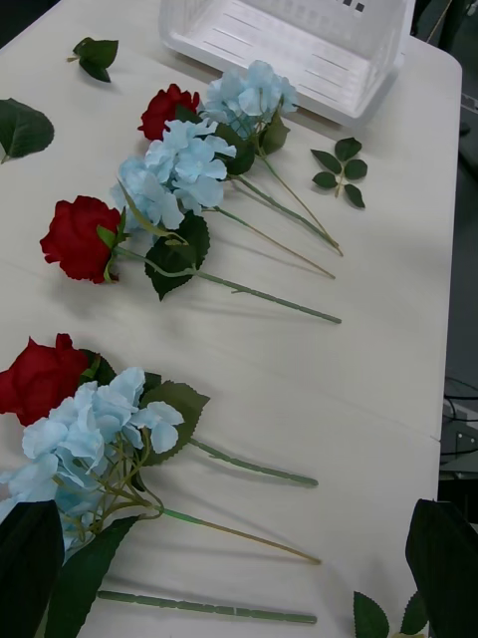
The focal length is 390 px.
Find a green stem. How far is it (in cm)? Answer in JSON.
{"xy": [213, 453], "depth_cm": 37.5}
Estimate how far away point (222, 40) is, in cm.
67.8
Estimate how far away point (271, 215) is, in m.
0.535
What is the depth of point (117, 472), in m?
0.292
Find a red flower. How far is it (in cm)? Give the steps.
Location: (163, 107)
Edge pixels: (141, 130), (188, 92)
Size in pixels = √((188 − 141)² + (130 − 92)²) = 60 px
Physical size ≈ 8.4 cm
Depth = focal length × physical size / size in pixels = 390 × 8.4 / 60 = 54.6 cm
